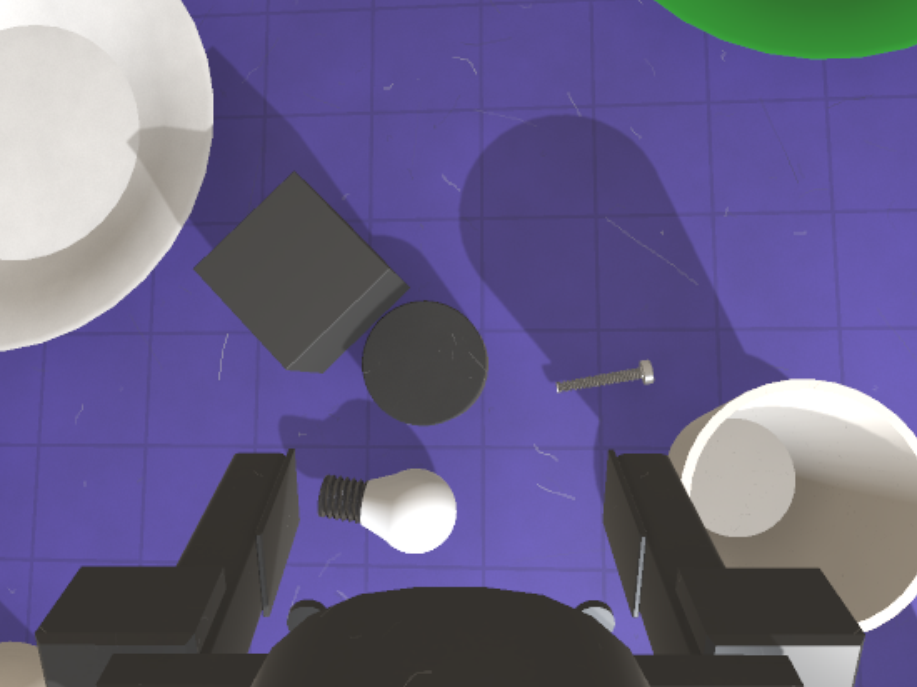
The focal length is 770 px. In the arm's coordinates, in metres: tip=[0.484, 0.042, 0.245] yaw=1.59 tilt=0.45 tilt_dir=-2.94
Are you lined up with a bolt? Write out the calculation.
Bolt: pixel (611, 377)
Where the gripper would land: (485, 438)
Error right in the picture: about 0.050 m
Error up in the picture: about 0.025 m
Picture right, in the arm's axes = (cos(yaw), sin(yaw)) = (cos(1.59), sin(1.59)) = (-0.019, 1.000)
Picture up, in the arm's axes = (-sin(yaw), cos(yaw)) = (-1.000, -0.019)
Move = error right * picture right + error up * picture up = 0.050 * (-0.019, 1.000) + 0.025 * (-1.000, -0.019) = (-0.026, 0.050) m
Target = tip + move = (0.484, 0.042) + (-0.026, 0.050) = (0.458, 0.092) m
Distance to move = sqrt((-0.026)^2 + 0.050^2) = 0.056 m
Lined up (within 0.02 m)? 0.056 >= 0.02, so no
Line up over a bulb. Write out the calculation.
Bulb: pixel (394, 507)
Where the gripper would land: (485, 438)
Error right in the picture: about -0.031 m
Error up in the picture: about -0.023 m
Picture right, in the arm's axes = (cos(yaw), sin(yaw)) = (cos(1.59), sin(1.59)) = (-0.019, 1.000)
Picture up, in the arm's axes = (-sin(yaw), cos(yaw)) = (-1.000, -0.019)
Move = error right * picture right + error up * picture up = -0.031 * (-0.019, 1.000) + (-0.023) * (-1.000, -0.019) = (0.024, -0.031) m
Target = tip + move = (0.484, 0.042) + (0.024, -0.031) = (0.508, 0.011) m
Distance to move = sqrt(0.024^2 + (-0.031)^2) = 0.039 m
Lined up to begin with (within 0.02 m)? 0.039 >= 0.02, so no
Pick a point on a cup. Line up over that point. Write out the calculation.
Cup: pixel (817, 491)
Where the gripper would land: (485, 438)
Error right in the picture: about 0.122 m
Error up in the picture: about -0.016 m
Picture right, in the arm's axes = (cos(yaw), sin(yaw)) = (cos(1.59), sin(1.59)) = (-0.019, 1.000)
Picture up, in the arm's axes = (-sin(yaw), cos(yaw)) = (-1.000, -0.019)
Move = error right * picture right + error up * picture up = 0.122 * (-0.019, 1.000) + (-0.016) * (-1.000, -0.019) = (0.014, 0.122) m
Target = tip + move = (0.484, 0.042) + (0.014, 0.122) = (0.498, 0.164) m
Distance to move = sqrt(0.014^2 + 0.122^2) = 0.123 m
Lined up to begin with (within 0.02 m)? 0.123 >= 0.02, so no
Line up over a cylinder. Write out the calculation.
Cylinder: pixel (424, 362)
Where the gripper would land: (485, 438)
Error right in the picture: about -0.021 m
Error up in the picture: about 0.029 m
Picture right, in the arm's axes = (cos(yaw), sin(yaw)) = (cos(1.59), sin(1.59)) = (-0.019, 1.000)
Picture up, in the arm's axes = (-sin(yaw), cos(yaw)) = (-1.000, -0.019)
Move = error right * picture right + error up * picture up = -0.021 * (-0.019, 1.000) + 0.029 * (-1.000, -0.019) = (-0.029, -0.022) m
Target = tip + move = (0.484, 0.042) + (-0.029, -0.022) = (0.455, 0.020) m
Distance to move = sqrt((-0.029)^2 + (-0.022)^2) = 0.036 m
Lined up to begin with (within 0.02 m)? 0.036 >= 0.02, so no
